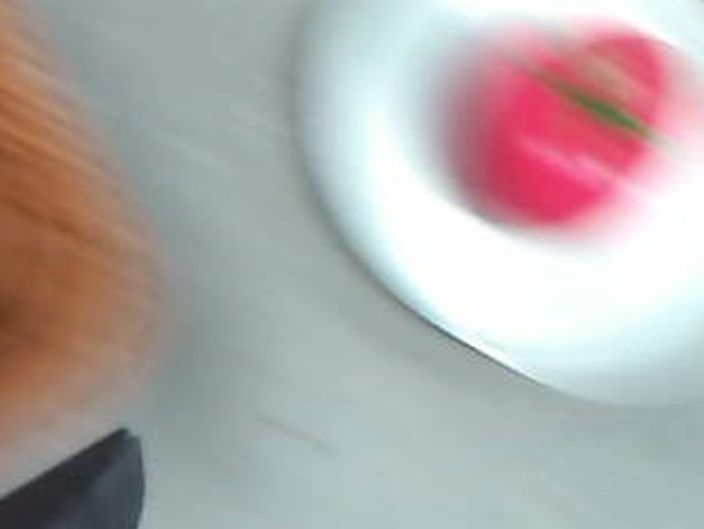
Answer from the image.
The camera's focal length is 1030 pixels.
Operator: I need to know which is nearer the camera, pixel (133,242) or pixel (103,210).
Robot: Pixel (103,210).
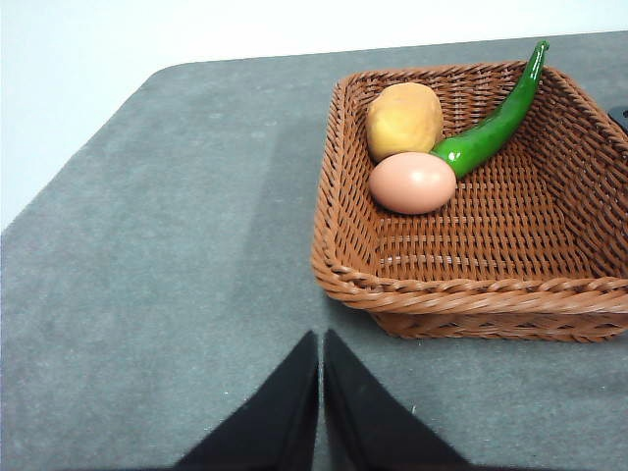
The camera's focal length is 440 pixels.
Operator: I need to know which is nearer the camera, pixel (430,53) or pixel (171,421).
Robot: Pixel (171,421).
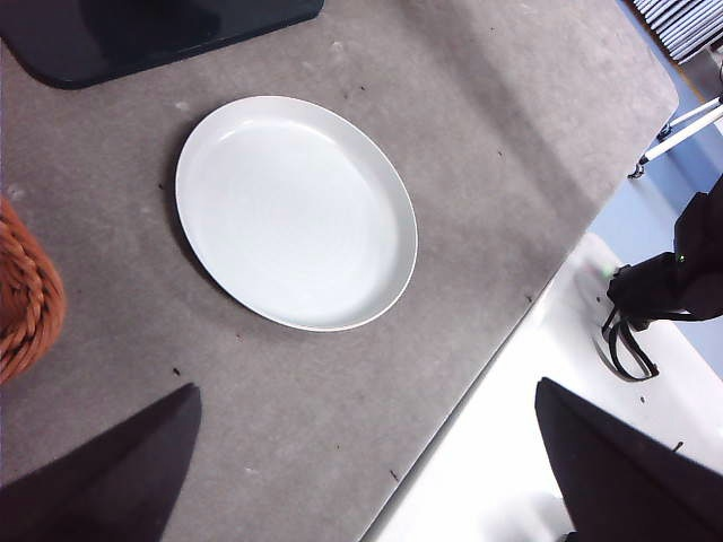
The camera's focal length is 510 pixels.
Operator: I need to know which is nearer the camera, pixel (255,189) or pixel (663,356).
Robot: Pixel (255,189).
